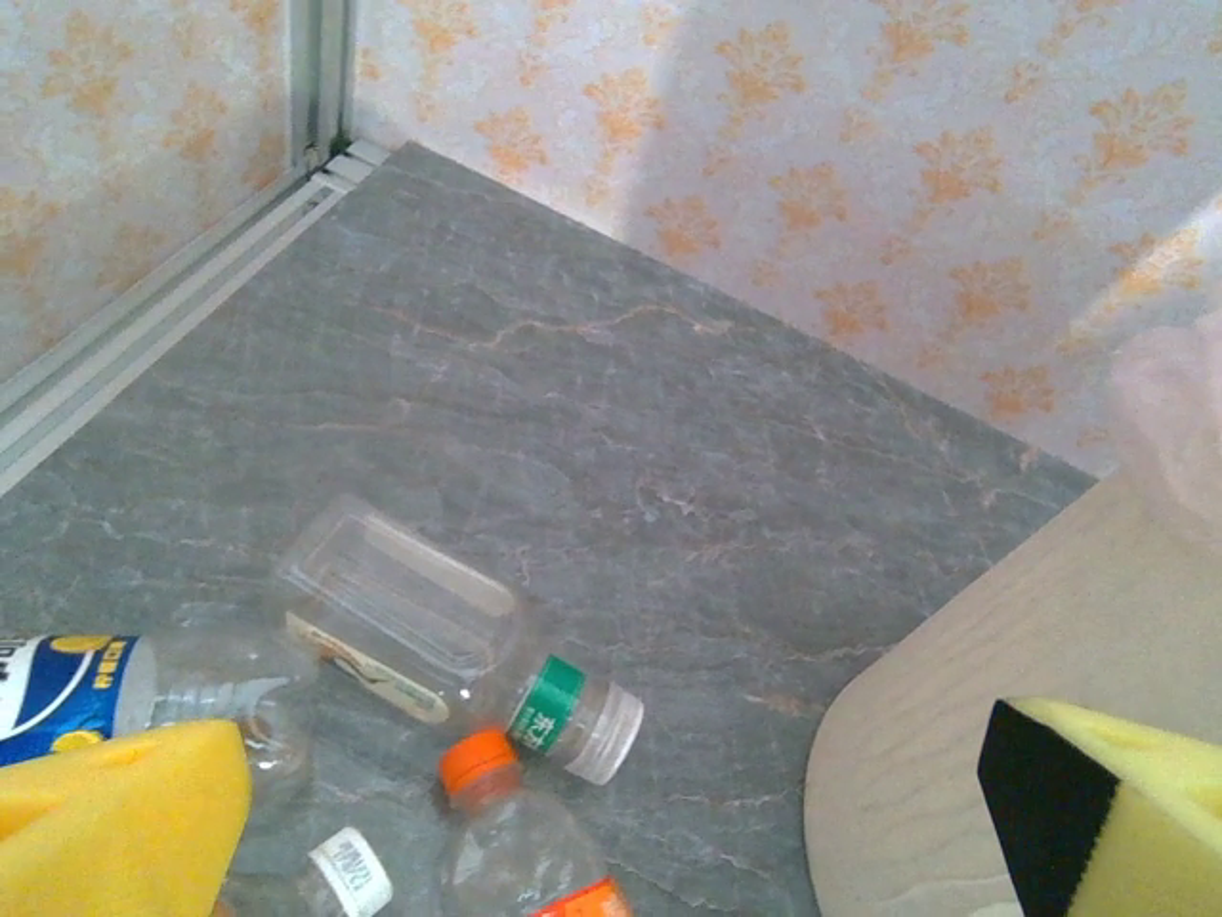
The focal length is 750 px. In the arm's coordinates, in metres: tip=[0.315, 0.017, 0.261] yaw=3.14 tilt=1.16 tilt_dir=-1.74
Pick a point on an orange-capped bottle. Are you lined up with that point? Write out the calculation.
Orange-capped bottle: pixel (520, 858)
Going straight down, the gripper lands: below the image
Offset right in the image ≈ 0.039 m
Offset up in the image ≈ 0.025 m
Image right, in the arm's axes = (cos(yaw), sin(yaw)) = (cos(3.14), sin(3.14)) = (-1.000, 0.002)
Image up, in the arm's axes = (-sin(yaw), cos(yaw)) = (-0.002, -1.000)
Move = offset right × image right + offset up × image up = 0.039 × (-1.000, 0.002) + 0.025 × (-0.002, -1.000) = (-0.039, -0.025) m
Goal = tip + move = (0.315, 0.017) + (-0.039, -0.025) = (0.276, -0.008) m
Distance to move = √((-0.039)² + (-0.025)²) = 0.046 m
Lined up (within 0.02 m)? 0.046 ≥ 0.02, so no
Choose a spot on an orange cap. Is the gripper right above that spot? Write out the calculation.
Orange cap: pixel (482, 753)
Going straight down, the gripper lands: below the image
Offset right in the image ≈ 0.023 m
Offset up in the image ≈ 0.065 m
Image right, in the arm's axes = (cos(yaw), sin(yaw)) = (cos(3.14), sin(3.14)) = (-1.000, 0.002)
Image up, in the arm's axes = (-sin(yaw), cos(yaw)) = (-0.002, -1.000)
Move = offset right × image right + offset up × image up = 0.023 × (-1.000, 0.002) + 0.065 × (-0.002, -1.000) = (-0.023, -0.065) m
Goal = tip + move = (0.315, 0.017) + (-0.023, -0.065) = (0.292, -0.048) m
Distance to move = √((-0.023)² + (-0.065)²) = 0.069 m
Lined up (within 0.02 m)? 0.069 ≥ 0.02, so no
